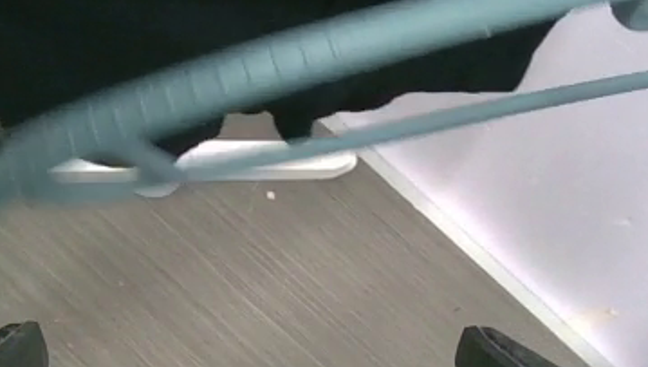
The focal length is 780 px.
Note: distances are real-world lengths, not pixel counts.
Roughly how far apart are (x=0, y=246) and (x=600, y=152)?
47.9cm

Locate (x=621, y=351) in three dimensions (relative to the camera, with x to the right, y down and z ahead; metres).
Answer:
(0.285, 0.163, 0.764)

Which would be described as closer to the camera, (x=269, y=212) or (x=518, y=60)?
(x=518, y=60)

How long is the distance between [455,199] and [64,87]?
532 millimetres

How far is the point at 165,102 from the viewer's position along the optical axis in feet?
0.53

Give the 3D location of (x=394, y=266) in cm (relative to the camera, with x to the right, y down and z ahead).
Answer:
(6.2, 7.6, 70.8)

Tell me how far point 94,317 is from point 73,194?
0.10m

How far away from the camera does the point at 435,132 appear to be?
0.72 meters

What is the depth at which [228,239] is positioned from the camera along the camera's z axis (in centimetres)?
64.9

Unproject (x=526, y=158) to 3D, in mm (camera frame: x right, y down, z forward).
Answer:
(173, -20, 697)

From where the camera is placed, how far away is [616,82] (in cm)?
61.5

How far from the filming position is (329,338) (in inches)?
25.21

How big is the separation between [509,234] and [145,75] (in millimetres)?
524

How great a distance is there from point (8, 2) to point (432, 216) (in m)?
0.57

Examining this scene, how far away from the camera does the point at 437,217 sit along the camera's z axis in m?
0.76

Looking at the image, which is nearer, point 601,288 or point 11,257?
point 11,257

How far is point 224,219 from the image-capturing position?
0.66m

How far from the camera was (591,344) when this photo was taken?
0.76m

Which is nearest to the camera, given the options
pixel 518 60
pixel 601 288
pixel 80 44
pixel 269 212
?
pixel 80 44

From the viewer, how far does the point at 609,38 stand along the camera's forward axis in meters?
0.60

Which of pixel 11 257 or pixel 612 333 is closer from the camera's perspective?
pixel 11 257

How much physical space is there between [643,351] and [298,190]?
363 millimetres

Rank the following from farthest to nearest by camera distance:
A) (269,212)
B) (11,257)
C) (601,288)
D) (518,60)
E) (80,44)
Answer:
1. (601,288)
2. (269,212)
3. (11,257)
4. (518,60)
5. (80,44)
